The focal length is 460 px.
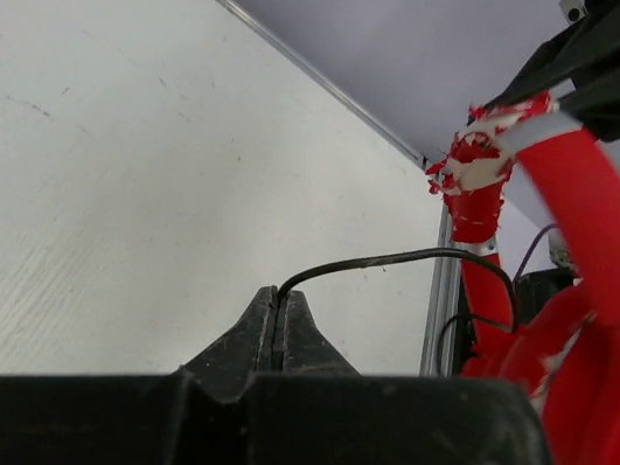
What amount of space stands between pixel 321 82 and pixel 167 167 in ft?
0.956

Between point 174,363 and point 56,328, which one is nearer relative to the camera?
point 56,328

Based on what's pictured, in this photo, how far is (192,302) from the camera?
1.311 ft

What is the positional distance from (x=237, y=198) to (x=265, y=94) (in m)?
0.157

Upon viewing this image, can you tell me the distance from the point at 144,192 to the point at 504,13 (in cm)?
48.2

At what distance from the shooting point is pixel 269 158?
0.520 metres

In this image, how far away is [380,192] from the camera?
2.017 ft

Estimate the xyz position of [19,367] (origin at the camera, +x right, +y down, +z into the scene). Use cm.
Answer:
(-20.0, 9.3, 30.5)

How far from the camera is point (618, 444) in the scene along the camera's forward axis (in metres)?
0.144

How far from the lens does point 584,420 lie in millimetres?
154

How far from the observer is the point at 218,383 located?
0.073m

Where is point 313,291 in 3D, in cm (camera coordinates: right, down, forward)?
(0.4, 6.3, 48.4)

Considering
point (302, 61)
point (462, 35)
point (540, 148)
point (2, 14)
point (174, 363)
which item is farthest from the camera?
point (302, 61)

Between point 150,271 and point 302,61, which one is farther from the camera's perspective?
point 302,61

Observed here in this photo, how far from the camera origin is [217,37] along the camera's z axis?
54.5cm

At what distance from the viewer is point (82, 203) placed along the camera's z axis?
14.74 inches

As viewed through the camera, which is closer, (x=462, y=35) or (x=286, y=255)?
(x=286, y=255)

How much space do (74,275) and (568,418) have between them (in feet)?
1.099

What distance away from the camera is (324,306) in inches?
19.08

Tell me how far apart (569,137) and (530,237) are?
0.736 meters

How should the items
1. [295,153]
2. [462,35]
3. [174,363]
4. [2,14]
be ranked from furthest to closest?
[462,35]
[295,153]
[2,14]
[174,363]

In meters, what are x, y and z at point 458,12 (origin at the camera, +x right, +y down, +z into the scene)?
(0.186, -0.276, 0.585)

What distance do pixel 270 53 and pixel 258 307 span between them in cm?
53.1
